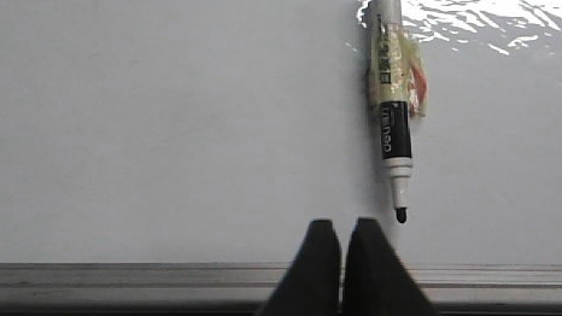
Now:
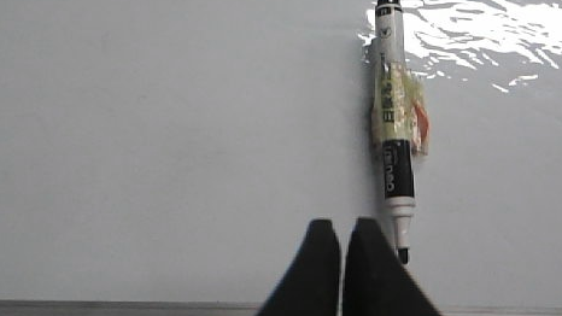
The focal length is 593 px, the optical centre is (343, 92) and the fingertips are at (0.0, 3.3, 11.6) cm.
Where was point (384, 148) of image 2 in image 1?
[381, 110]
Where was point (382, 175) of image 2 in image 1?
[380, 136]
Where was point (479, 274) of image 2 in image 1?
[477, 232]
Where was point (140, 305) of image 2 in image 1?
[138, 267]
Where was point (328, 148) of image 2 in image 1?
[324, 111]
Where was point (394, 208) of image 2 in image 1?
[392, 168]
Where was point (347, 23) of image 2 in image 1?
out of view
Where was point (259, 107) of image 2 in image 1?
[254, 71]
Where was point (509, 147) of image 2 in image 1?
[508, 108]
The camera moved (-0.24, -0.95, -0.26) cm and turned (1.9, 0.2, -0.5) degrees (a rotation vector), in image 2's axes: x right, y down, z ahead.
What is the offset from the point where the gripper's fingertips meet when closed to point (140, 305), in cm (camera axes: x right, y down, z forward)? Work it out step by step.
In image 1: (138, 267)
Lens distortion: small
Without the rotation = (138, 267) rotated by (-1.9, -0.2, 0.5) degrees = (132, 287)
Shift in y = 287 - 305 = -18 px
Pixels from centre = 287 - 92 = 195 px
Depth = (focal length × move down - pixels from centre × move ahead) / shift = (593 × (-0.95) - 195 × (-0.26)) / (-18) = (-563.35 - (-50.7)) / (-18) = -512.65 / (-18) = 28.5 cm
Right of the camera ≈ -9.6 cm
Down from the camera ≈ 10.1 cm
From the fingertips = (right, down, depth) - fingertips = (-9.6, 10.1, 28.5) - (0.0, 3.3, 11.6) = (-9.6, 6.8, 16.9) cm
Between the fingers? no
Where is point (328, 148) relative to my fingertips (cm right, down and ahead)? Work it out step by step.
In image 1: (324, 111)
Lens distortion: small
Without the rotation = (324, 111) rotated by (-1.9, -0.2, 0.5) degrees = (322, 131)
Shift in y = 131 - 148 = -17 px
Pixels from centre = 131 - 92 = 39 px
Depth = (focal length × move down - pixels from centre × move ahead) / shift = (593 × (-0.95) - 39 × (-0.26)) / (-17) = (-563.35 - (-10.14)) / (-17) = -553.21 / (-17) = 32.5 cm
Right of the camera = (x - centre x) × depth / focal length = (328 - 343) × 32.5 / 593 = -0.8 cm
Down from the camera = (y - centre y) × depth / focal length = (148 - 92) × 32.5 / 593 = 3.1 cm
From the fingertips = (right, down, depth) - fingertips = (-0.8, 3.1, 32.5) - (0.0, 3.3, 11.6) = (-0.8, -0.2, 20.9) cm
Between the fingers? no
